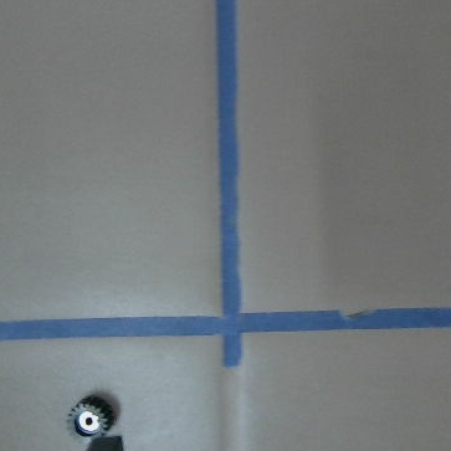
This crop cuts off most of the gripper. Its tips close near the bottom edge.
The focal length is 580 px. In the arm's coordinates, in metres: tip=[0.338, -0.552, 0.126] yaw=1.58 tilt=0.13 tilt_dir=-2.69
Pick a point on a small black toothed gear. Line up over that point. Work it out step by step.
Small black toothed gear: pixel (92, 416)
Where the gripper would land: (294, 356)
Gap right in the image ≈ -0.105 m
Gap up in the image ≈ -0.030 m
Image right, in the arm's axes = (cos(yaw), sin(yaw)) = (cos(1.58), sin(1.58)) = (-0.009, 1.000)
Image up, in the arm's axes = (-sin(yaw), cos(yaw)) = (-1.000, -0.009)
Move = gap right · image right + gap up · image up = -0.105 · (-0.009, 1.000) + (-0.030) · (-1.000, -0.009) = (0.031, -0.105) m
New position = tip + move = (0.338, -0.552) + (0.031, -0.105) = (0.369, -0.657) m
Distance to move = √(0.031² + (-0.105)²) = 0.109 m
Already lined up (within 0.02 m)? 0.109 ≥ 0.02, so no
